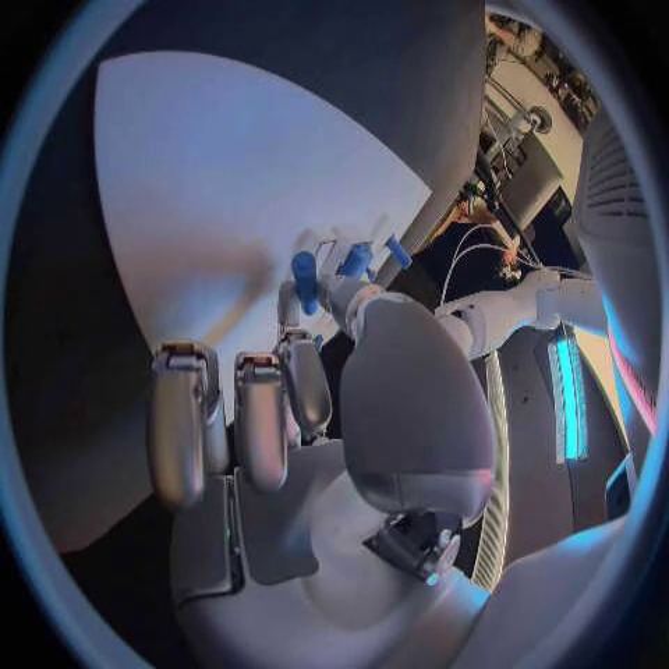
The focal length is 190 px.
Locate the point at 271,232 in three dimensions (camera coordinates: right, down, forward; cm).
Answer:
(-3.3, -4.7, 9.8)

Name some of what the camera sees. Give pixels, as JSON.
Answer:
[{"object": "small blue peg", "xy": [307, 279]}]

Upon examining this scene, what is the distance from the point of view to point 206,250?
2.90 inches

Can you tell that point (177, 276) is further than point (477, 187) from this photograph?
No

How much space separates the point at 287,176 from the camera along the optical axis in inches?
3.10

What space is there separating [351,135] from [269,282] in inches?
3.73

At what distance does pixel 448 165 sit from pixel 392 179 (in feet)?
0.664

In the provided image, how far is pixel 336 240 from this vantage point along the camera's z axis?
0.132 metres

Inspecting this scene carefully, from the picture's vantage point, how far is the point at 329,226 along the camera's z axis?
5.39 inches

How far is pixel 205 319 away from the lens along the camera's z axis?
0.335 feet

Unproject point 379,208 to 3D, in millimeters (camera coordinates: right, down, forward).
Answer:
(53, -104, 173)

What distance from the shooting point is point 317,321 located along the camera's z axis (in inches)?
11.52

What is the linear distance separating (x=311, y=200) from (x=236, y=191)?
50 millimetres

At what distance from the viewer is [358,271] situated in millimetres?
161

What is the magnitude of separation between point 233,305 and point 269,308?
4.2 centimetres

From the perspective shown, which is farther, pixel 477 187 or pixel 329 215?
pixel 477 187

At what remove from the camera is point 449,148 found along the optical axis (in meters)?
0.184

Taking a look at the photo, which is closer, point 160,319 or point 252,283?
point 160,319
